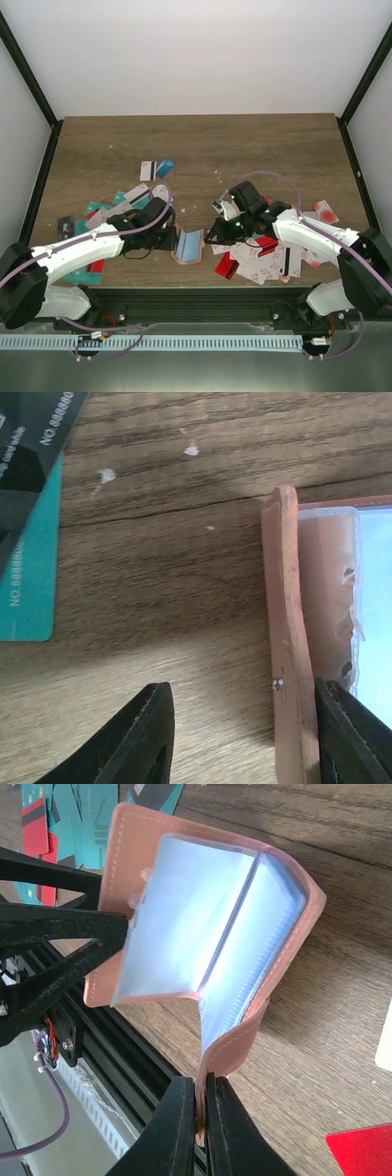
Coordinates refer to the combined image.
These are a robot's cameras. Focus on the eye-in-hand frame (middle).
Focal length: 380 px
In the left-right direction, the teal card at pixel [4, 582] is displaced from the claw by 82 millimeters left.
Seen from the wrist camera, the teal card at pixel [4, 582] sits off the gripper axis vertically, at 12 millimeters up.
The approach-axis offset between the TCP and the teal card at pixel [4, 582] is 44 millimeters.
